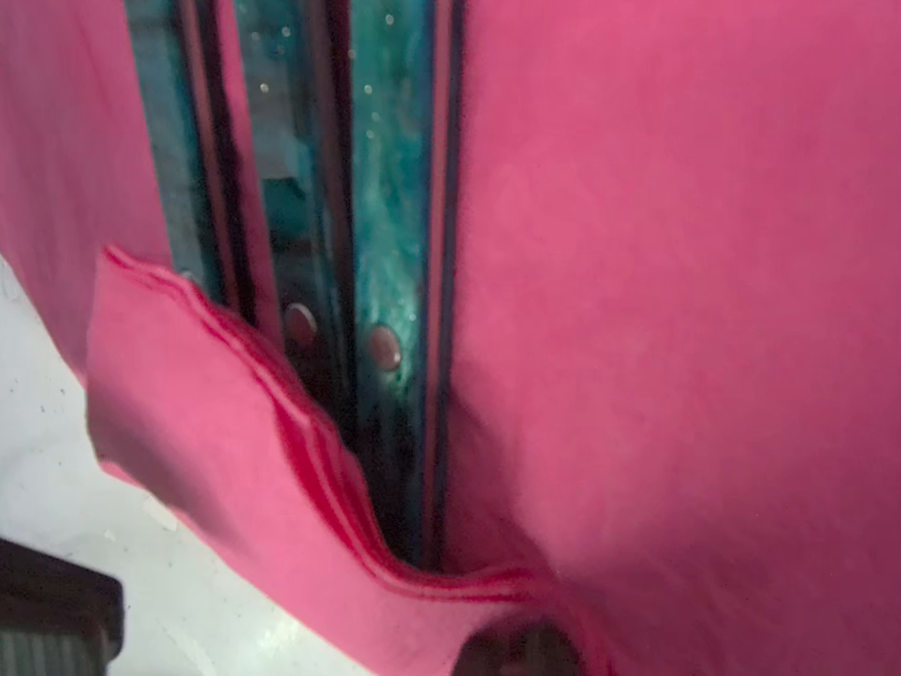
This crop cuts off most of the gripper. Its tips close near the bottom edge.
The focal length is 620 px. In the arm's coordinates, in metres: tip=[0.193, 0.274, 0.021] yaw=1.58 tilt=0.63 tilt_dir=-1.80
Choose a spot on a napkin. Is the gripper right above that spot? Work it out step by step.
Napkin: at (876, 261)
Going straight down, the gripper lands at: (500, 666)
Error right in the image ≈ 0.039 m
Error up in the image ≈ 0.065 m
Image right, in the arm's axes = (cos(yaw), sin(yaw)) = (cos(1.58), sin(1.58)) = (-0.009, 1.000)
Image up, in the arm's axes = (-sin(yaw), cos(yaw)) = (-1.000, -0.009)
Move = error right * image right + error up * image up = 0.039 * (-0.009, 1.000) + 0.065 * (-1.000, -0.009) = (-0.065, 0.038) m
Goal = tip + move = (0.193, 0.274) + (-0.065, 0.038) = (0.128, 0.312) m
Length of the move = sqrt((-0.065)^2 + 0.038^2) = 0.075 m
Lined up (within 0.02 m)? 0.075 >= 0.02, so no
